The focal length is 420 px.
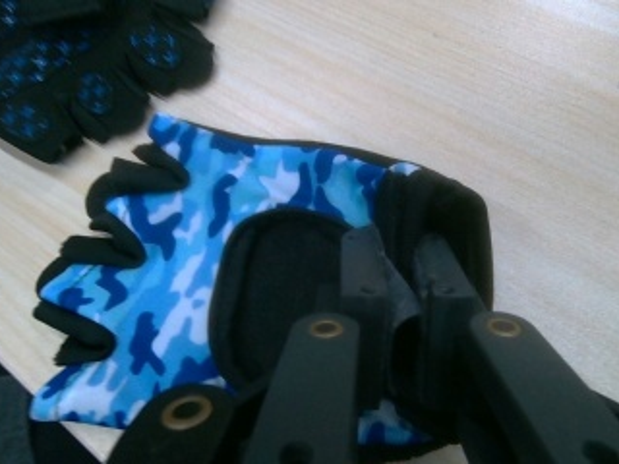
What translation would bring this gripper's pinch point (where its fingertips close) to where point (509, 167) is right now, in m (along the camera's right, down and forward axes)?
(0.041, -0.026, 0.010)

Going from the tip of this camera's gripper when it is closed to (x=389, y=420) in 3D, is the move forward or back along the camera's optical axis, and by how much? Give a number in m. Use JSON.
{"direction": "back", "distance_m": 0.027}

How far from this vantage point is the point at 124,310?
0.123 m

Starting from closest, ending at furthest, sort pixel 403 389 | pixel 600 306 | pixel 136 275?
1. pixel 403 389
2. pixel 600 306
3. pixel 136 275

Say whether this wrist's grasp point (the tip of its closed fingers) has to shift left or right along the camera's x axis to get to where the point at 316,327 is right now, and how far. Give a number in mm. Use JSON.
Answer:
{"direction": "left", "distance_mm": 18}

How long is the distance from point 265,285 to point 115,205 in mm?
63

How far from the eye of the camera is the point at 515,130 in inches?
4.92

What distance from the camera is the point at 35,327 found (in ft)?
0.437

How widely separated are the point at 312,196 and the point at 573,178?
0.077m

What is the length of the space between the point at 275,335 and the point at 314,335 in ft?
0.102

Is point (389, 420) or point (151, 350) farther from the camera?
point (151, 350)

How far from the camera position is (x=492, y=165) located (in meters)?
0.122

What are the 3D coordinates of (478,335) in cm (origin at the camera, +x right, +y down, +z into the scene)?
(2.7, 1.7, 6.5)

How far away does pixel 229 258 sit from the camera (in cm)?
10.2

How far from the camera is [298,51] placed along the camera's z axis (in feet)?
0.497

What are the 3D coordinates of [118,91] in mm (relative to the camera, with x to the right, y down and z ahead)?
(-66, -49, 153)

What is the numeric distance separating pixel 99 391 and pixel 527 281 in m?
0.109

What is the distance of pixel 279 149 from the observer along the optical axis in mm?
128

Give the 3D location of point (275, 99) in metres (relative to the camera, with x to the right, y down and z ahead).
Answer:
(-0.011, -0.046, 0.146)

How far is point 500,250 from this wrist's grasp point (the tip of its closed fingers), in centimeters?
3.4

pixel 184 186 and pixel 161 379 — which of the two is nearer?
pixel 161 379

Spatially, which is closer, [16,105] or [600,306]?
[600,306]

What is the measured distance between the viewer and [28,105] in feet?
0.497

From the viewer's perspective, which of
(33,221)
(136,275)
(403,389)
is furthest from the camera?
(33,221)

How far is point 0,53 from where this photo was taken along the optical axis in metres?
0.159

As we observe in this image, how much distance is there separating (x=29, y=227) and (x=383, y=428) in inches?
5.13
